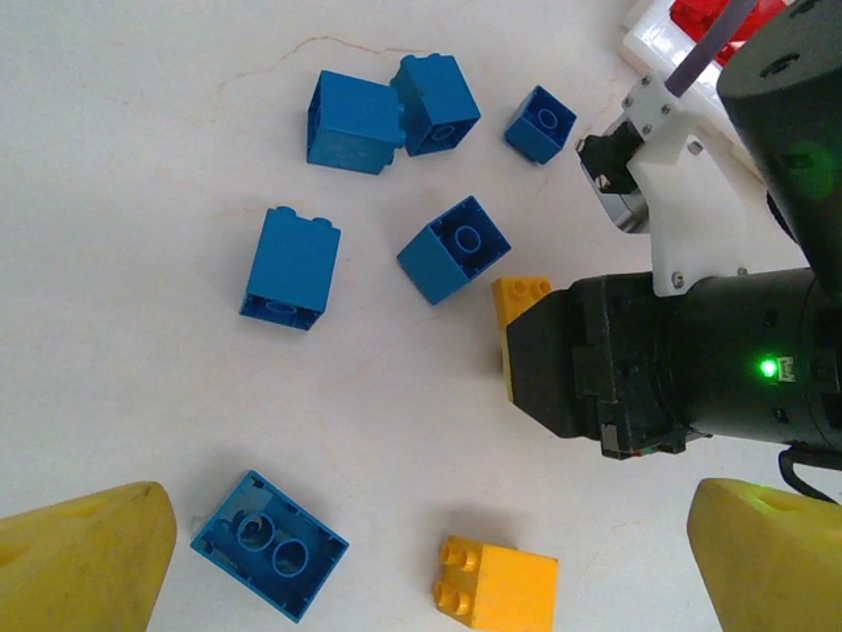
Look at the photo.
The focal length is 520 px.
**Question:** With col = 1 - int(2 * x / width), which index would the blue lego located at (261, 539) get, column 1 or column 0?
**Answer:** column 1

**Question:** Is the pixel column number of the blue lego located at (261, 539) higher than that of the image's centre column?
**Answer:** no

